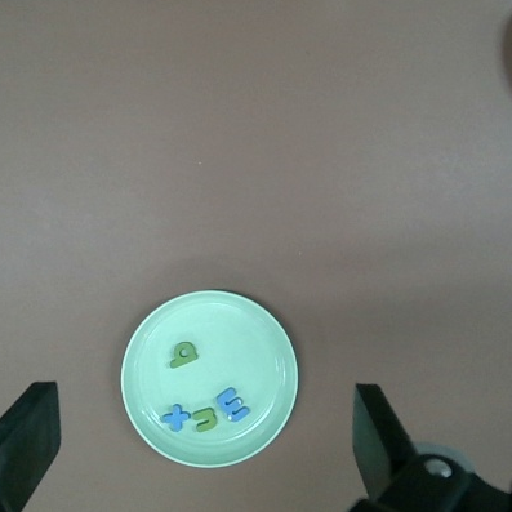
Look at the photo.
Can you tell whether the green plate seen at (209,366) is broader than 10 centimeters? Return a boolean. True
